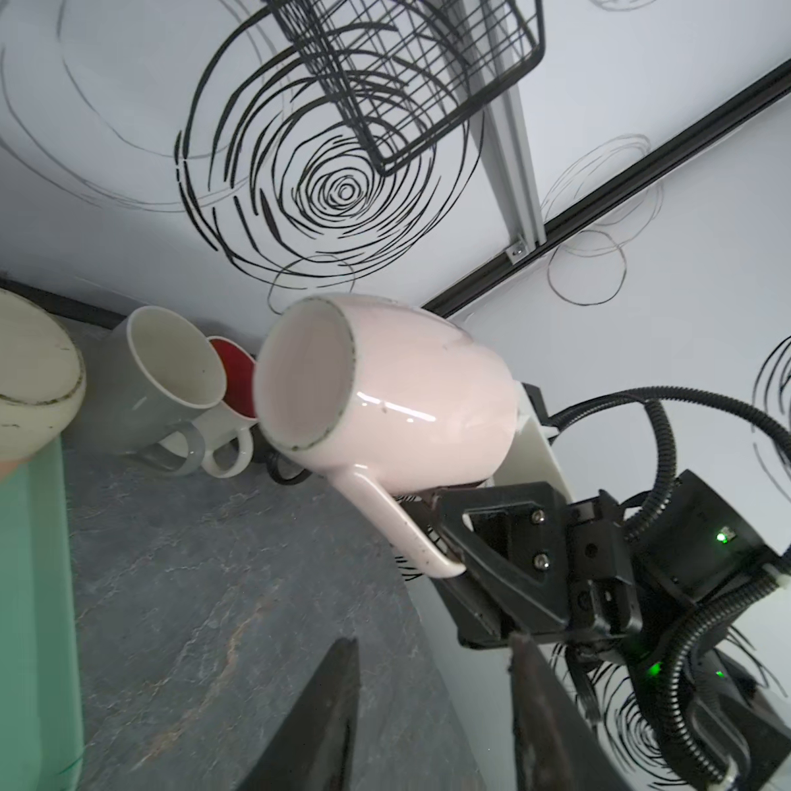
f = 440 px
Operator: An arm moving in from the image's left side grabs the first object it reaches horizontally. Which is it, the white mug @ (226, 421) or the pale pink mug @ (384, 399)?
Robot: The white mug
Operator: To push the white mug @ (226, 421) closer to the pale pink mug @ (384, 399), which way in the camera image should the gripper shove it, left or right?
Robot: Right
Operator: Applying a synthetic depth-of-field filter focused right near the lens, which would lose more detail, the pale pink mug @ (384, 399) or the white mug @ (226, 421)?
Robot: The white mug
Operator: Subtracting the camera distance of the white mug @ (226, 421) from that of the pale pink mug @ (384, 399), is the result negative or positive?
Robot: Negative
